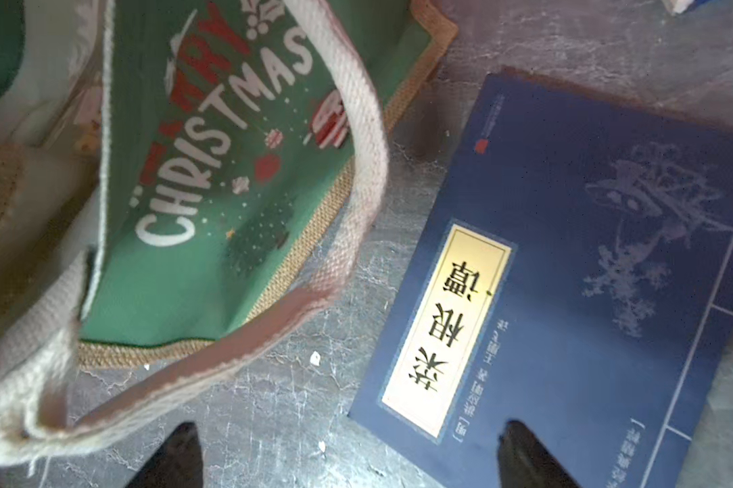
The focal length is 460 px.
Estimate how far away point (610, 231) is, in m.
0.214
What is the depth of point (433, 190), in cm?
26.2
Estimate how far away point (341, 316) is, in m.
0.270
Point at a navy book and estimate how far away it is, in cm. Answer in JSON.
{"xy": [564, 311], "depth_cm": 21.4}
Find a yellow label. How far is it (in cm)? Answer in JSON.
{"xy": [465, 280], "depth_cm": 24.0}
